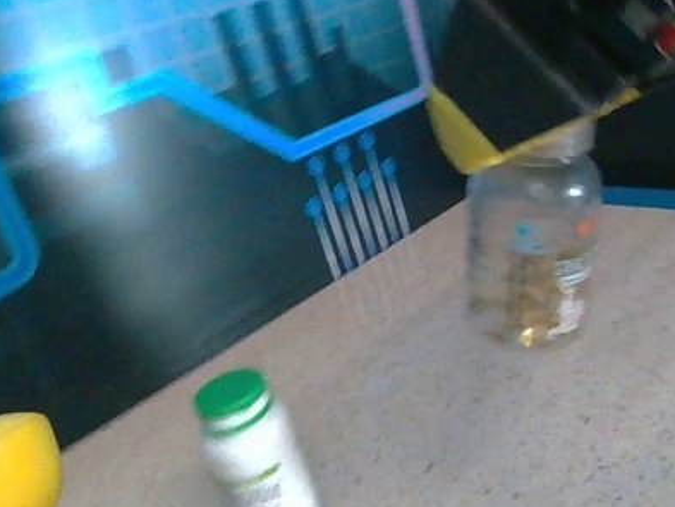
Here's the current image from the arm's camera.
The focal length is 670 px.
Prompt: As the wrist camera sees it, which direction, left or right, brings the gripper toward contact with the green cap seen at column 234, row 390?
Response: Left

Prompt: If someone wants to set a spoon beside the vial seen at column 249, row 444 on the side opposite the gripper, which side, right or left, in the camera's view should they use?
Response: Left

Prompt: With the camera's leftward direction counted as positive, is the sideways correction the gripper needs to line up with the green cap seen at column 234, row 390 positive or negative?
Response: Positive

